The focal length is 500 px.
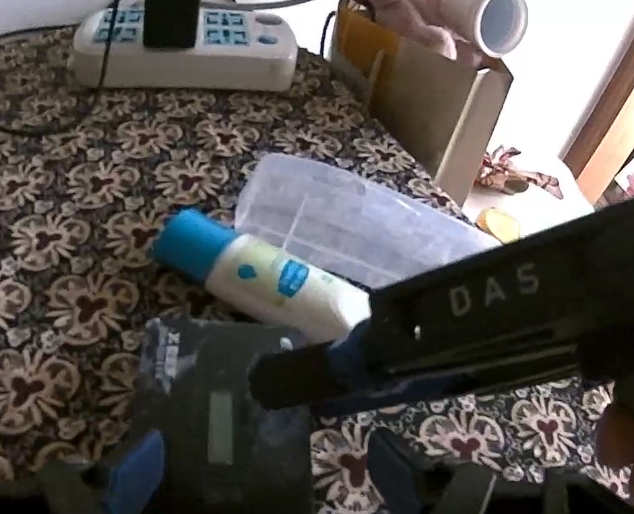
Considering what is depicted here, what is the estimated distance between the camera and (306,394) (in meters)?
0.135

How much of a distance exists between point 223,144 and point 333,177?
86mm

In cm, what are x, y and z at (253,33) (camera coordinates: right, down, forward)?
(-4.7, -17.9, 36.8)

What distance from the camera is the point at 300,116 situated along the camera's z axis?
0.359 metres

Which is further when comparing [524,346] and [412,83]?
[412,83]

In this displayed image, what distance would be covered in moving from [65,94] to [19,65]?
0.074 metres

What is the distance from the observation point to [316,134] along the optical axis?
348 mm

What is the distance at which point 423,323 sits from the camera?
0.109m

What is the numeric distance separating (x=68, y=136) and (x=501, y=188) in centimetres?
49.6

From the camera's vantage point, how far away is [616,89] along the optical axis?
104.4 centimetres

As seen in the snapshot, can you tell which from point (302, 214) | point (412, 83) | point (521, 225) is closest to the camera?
point (302, 214)

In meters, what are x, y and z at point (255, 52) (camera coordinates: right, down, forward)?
(-0.043, -0.151, 0.346)

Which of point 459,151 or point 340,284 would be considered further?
point 459,151

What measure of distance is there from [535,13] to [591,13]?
0.196 meters

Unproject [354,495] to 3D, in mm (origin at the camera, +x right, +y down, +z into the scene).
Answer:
(16, 92, 180)

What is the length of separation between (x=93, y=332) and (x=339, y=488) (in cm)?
12.4

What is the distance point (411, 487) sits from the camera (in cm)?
10.0

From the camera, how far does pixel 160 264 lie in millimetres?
235

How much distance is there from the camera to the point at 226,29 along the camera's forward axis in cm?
36.5

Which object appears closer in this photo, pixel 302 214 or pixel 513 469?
pixel 513 469

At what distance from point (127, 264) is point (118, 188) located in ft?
0.199

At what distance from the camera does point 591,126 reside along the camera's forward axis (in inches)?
44.92

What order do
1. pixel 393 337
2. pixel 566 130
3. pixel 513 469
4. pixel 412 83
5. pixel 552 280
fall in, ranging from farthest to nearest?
pixel 566 130 → pixel 412 83 → pixel 513 469 → pixel 393 337 → pixel 552 280
